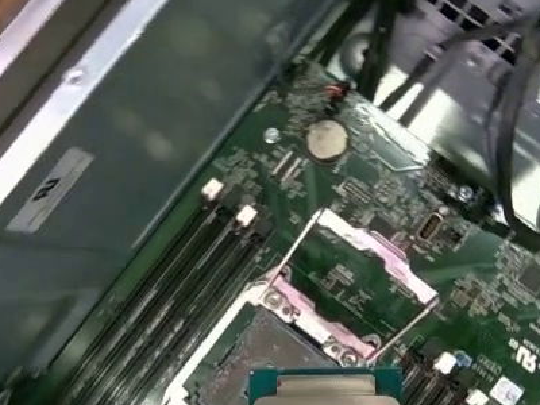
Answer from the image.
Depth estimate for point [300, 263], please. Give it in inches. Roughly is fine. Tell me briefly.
Roughly 10 inches from the viewpoint.

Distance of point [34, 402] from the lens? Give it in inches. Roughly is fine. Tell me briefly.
Depth: 10 inches.

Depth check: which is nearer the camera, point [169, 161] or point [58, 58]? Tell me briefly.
Point [58, 58].

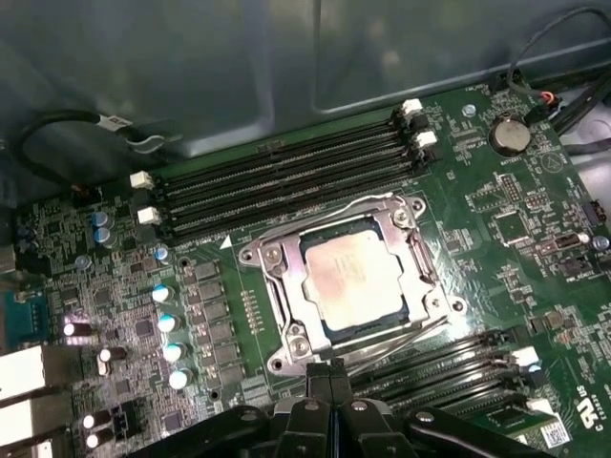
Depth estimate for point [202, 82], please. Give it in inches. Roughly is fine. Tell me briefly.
Roughly 6 inches from the viewpoint.

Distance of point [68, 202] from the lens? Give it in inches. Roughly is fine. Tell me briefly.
Depth: 8 inches.

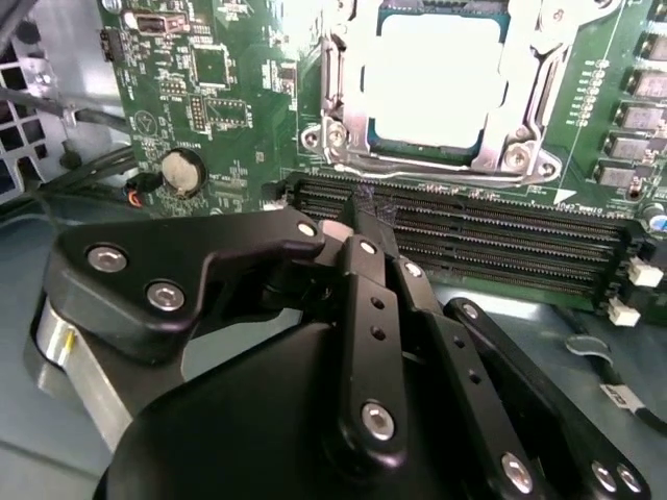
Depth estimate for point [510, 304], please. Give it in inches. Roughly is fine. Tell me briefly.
Roughly 7 inches from the viewpoint.

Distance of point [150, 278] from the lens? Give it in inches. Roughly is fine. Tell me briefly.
Depth: 3 inches.

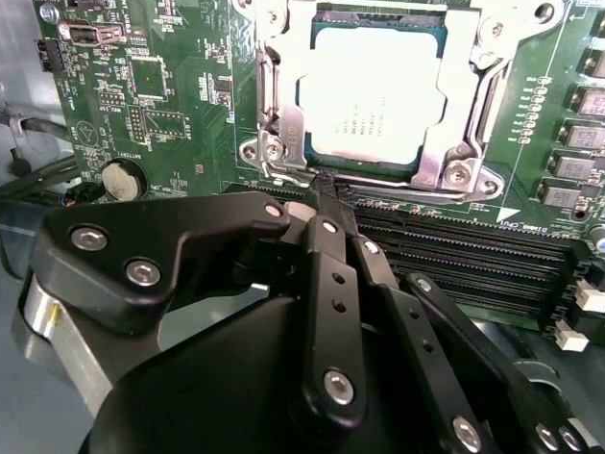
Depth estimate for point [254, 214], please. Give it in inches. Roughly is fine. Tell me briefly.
Roughly 4 inches from the viewpoint.

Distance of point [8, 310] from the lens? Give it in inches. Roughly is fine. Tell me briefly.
Depth: 7 inches.

